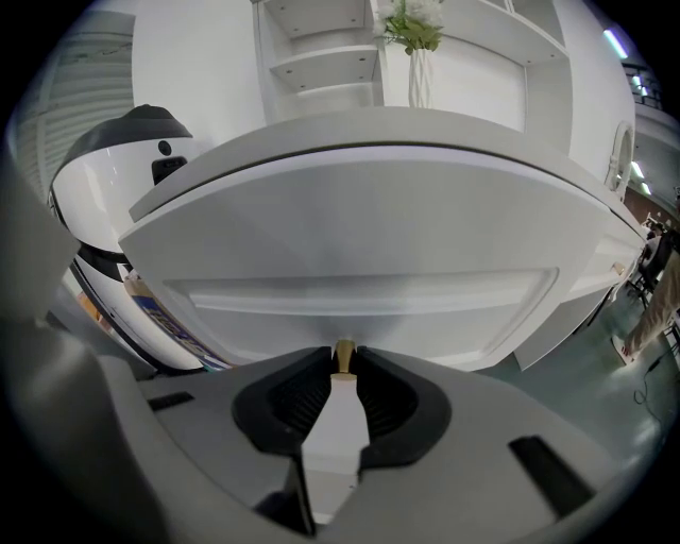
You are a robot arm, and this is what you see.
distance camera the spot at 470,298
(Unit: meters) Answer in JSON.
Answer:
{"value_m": 0.092}
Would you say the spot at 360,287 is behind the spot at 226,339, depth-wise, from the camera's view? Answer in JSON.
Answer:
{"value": false}
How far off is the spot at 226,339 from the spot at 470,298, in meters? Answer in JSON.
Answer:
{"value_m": 0.217}
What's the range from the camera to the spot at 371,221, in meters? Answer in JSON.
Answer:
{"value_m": 0.076}
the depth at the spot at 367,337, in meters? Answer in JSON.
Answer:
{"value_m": 0.112}
